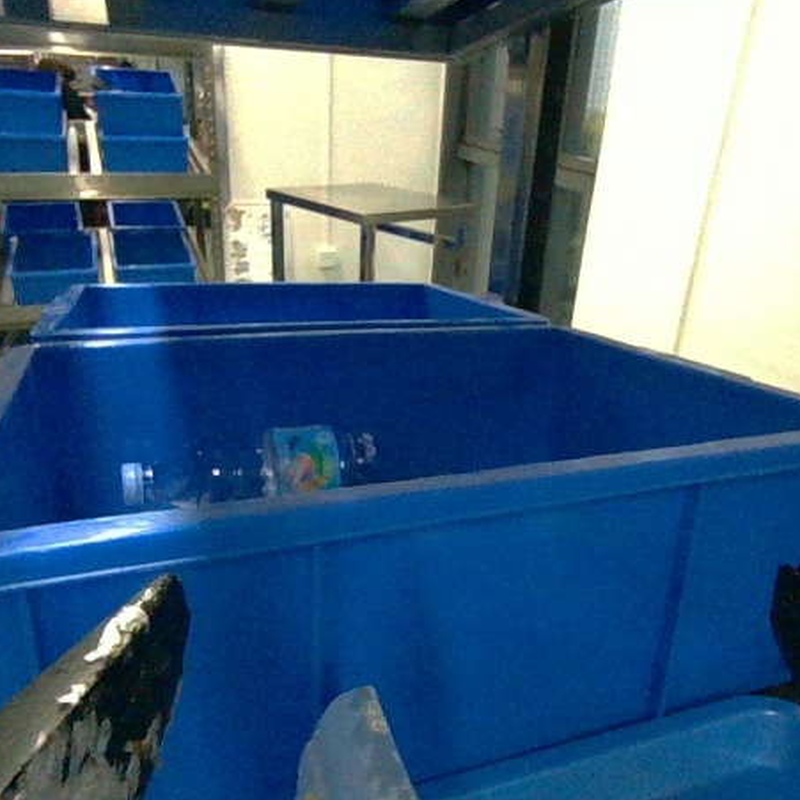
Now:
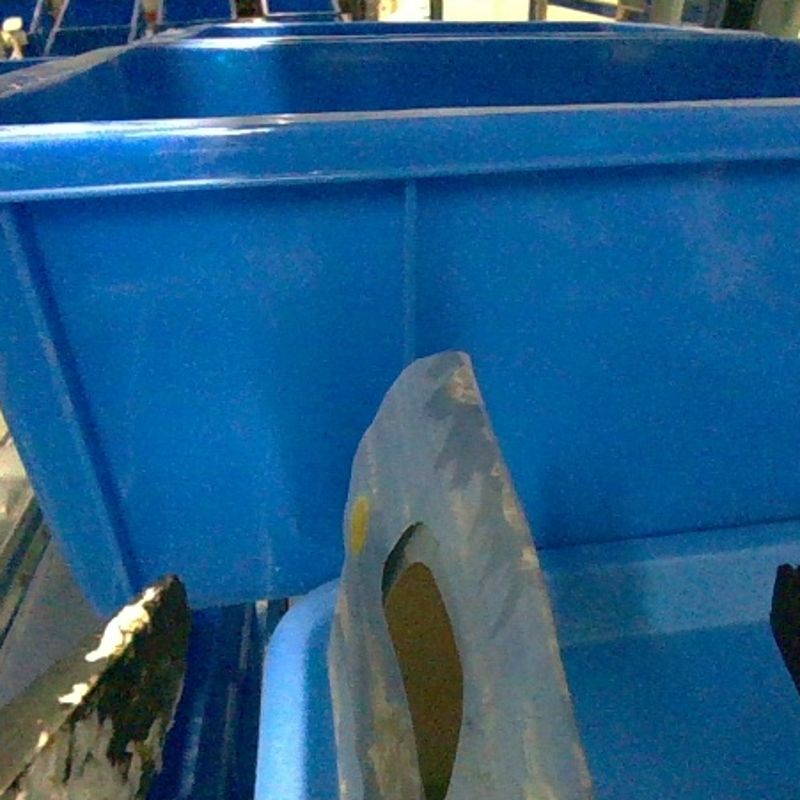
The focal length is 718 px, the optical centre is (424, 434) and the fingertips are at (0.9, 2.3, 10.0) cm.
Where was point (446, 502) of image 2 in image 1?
out of view
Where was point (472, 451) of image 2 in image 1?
[388, 769]
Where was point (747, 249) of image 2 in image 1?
[547, 558]
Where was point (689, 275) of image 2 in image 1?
[512, 578]
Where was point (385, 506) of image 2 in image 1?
out of view
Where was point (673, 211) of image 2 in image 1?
[497, 540]
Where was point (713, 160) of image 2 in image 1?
[517, 510]
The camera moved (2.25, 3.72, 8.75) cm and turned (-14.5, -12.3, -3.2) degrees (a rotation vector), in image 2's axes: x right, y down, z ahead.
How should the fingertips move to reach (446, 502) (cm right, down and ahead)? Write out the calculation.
Match in image 1: out of view, so can't triangulate
Depth ~ 10.7 cm
Right of the camera = (x - centre x) * depth / focal length = (446 - 424) * 10.7 / 718 = 0.3 cm
Down from the camera = (y - centre y) * depth / focal length = (502 - 434) * 10.7 / 718 = 1.0 cm
Offset = (right, down, depth) - fingertips = (0.3, 1.0, 10.7) - (0.9, 2.3, 10.0) = (-0.6, -1.3, 0.7) cm
Between the fingers? maybe
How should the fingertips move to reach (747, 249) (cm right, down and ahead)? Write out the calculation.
Match in image 1: (547, 558)
Lens distortion: small
Corrected for the turn = (547, 558) rotated by (14.5, 12.3, 3.2) degrees = (710, 388)
Disparity in y = 388 - 249 = 139 px
Pixels from centre = 388 - 434 = -46 px
Depth = (focal length * move down - pixels from centre * move ahead) / disparity = (718 * 3.72 - (-46) * 8.75) / 139 = (2670.96 - (-402.5)) / 139 = 3073.46 / 139 = 22.1 cm
Right of the camera ~ 10.1 cm
Down from the camera ~ -5.8 cm
Offset = (right, down, depth) - fingertips = (10.1, -5.8, 22.1) - (0.9, 2.3, 10.0) = (9.2, -8.1, 12.1) cm
Between the fingers? no
